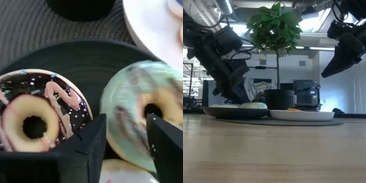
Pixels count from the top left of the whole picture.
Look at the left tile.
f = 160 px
Prompt: What translation, sideways and vertical only, points the jaws at the black plate at (87, 56) (cm)? Tell me briefly.
Response: Correction is 2.9 cm to the left and 3.6 cm up.

Prompt: Looking down the gripper's axis, how far ahead of the tips is the black plate at (87, 56) (cm)? Tell me briefly.
Response: The black plate at (87, 56): 5.1 cm.

